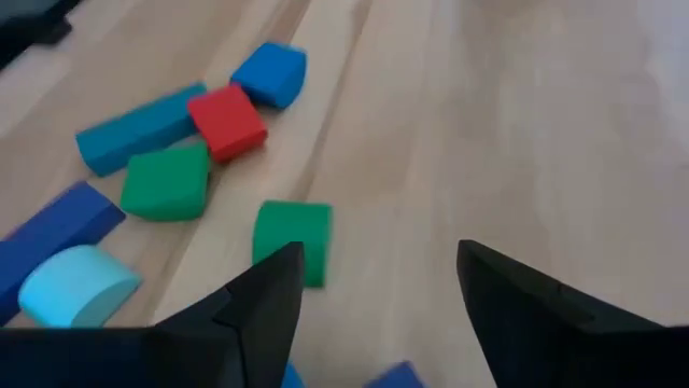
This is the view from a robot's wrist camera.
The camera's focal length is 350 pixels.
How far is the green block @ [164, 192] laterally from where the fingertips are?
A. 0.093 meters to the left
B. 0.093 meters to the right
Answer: A. 0.093 meters to the left
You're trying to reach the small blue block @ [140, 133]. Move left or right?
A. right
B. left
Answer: B. left
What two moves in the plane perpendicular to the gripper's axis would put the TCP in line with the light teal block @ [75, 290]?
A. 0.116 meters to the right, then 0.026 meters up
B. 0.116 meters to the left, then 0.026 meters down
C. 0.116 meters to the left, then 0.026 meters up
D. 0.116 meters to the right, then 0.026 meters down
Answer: B. 0.116 meters to the left, then 0.026 meters down
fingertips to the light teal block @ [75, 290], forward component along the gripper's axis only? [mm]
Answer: 17 millimeters
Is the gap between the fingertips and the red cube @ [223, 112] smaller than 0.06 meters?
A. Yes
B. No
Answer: B. No
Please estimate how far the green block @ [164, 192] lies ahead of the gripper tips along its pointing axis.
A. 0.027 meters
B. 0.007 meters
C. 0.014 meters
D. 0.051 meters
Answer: D. 0.051 meters
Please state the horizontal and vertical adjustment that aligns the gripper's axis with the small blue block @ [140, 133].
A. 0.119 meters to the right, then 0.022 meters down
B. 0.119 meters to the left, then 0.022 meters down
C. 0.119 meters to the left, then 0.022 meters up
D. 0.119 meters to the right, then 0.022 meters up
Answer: C. 0.119 meters to the left, then 0.022 meters up
